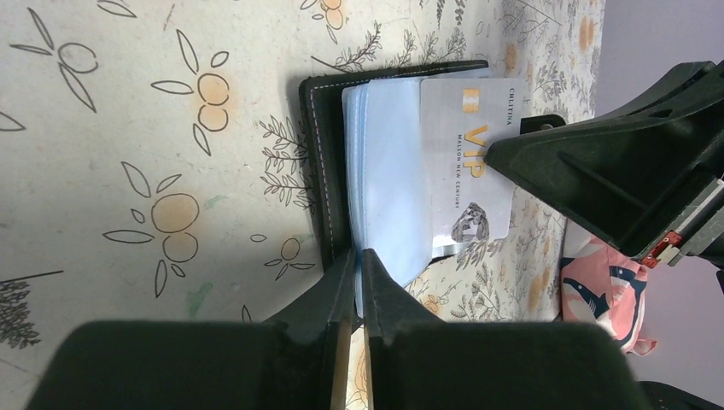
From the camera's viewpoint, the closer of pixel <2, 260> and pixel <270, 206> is pixel <2, 260>.
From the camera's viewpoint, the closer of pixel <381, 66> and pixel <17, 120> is pixel <17, 120>.
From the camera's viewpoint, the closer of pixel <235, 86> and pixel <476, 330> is pixel <476, 330>.
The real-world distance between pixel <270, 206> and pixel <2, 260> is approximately 6.6 cm.
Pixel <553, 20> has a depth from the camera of 33.7 cm.
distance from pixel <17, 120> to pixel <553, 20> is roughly 39.2 cm
